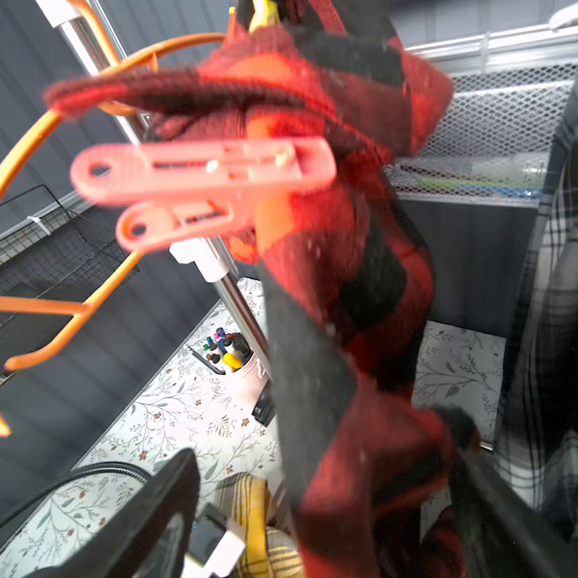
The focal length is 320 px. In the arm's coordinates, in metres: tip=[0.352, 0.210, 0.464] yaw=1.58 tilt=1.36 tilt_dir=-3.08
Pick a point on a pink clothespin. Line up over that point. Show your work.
Pink clothespin: pixel (202, 184)
Going straight down, the gripper lands at: (331, 468)
Error right in the picture ~ -0.013 m
Error up in the picture ~ 0.027 m
Picture right, in the arm's axes = (cos(yaw), sin(yaw)) = (cos(1.58), sin(1.58)) = (-0.009, 1.000)
Picture up, in the arm's axes = (-sin(yaw), cos(yaw)) = (-1.000, -0.009)
Move = error right * picture right + error up * picture up = -0.013 * (-0.009, 1.000) + 0.027 * (-1.000, -0.009) = (-0.027, -0.013) m
New position = tip + move = (0.352, 0.210) + (-0.027, -0.013) = (0.325, 0.197) m
Distance to move = sqrt((-0.027)**2 + (-0.013)**2) = 0.030 m
Lined up before moving (within 0.02 m)? 0.030 >= 0.02, so no
